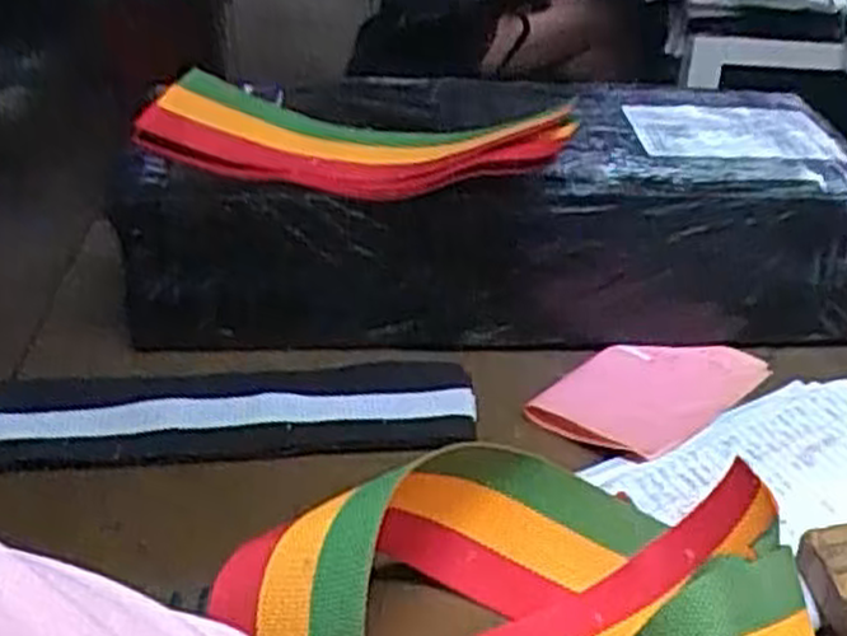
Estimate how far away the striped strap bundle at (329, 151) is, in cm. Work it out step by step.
Edge pixels: (134, 121), (551, 160)
Real size: about 26.3 cm
Size in pixels = sqrt((551 - 134)^2 + (160 - 121)^2) = 419 px
Focal length: about 980 px
Distance = focal length * real size / size in pixels = 980 * 26.3 / 419 = 61.5 cm
